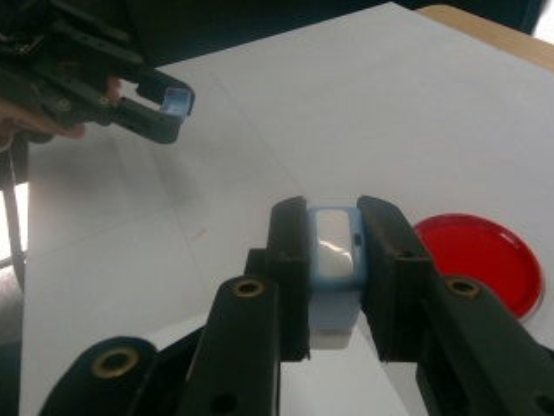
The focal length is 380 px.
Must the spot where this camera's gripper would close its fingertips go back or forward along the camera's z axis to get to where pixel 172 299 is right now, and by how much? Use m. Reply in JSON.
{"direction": "forward", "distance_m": 0.125}

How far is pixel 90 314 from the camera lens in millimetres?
236

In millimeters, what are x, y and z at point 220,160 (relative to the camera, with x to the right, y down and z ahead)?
(-48, -41, 327)

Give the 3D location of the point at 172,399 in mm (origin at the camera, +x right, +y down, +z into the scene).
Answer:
(-17, 31, 62)

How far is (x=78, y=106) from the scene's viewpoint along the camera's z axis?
0.237 m

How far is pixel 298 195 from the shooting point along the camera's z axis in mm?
286

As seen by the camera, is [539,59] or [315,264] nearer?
[315,264]

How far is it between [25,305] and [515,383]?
0.280 meters

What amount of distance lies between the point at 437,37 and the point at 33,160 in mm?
456

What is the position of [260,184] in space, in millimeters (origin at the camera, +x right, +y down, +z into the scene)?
(-13, -19, 300)

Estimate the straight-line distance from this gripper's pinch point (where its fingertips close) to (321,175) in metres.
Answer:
0.190

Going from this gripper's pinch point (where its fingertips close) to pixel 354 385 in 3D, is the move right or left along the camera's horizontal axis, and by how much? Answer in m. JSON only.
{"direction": "right", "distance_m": 0.023}

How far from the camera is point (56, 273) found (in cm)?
26.3

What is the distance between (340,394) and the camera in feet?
0.605

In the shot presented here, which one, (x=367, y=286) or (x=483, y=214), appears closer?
(x=367, y=286)

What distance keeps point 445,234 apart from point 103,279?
22.2cm

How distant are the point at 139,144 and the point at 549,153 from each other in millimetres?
351

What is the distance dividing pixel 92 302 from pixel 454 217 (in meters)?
0.234

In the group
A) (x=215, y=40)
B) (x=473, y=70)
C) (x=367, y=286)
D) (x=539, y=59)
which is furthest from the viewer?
(x=215, y=40)

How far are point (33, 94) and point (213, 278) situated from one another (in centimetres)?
15.1

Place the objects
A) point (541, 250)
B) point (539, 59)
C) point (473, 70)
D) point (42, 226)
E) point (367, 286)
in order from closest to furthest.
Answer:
point (367, 286)
point (541, 250)
point (42, 226)
point (473, 70)
point (539, 59)

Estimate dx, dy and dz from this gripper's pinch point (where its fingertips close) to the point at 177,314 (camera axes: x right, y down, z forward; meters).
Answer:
(-0.075, 0.057, 0.117)

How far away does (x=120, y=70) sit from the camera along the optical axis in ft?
0.882

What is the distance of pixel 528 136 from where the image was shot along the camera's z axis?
0.982 feet

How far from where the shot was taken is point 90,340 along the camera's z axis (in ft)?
0.735

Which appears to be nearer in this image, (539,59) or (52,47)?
(52,47)

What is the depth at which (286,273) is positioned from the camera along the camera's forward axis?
75 mm
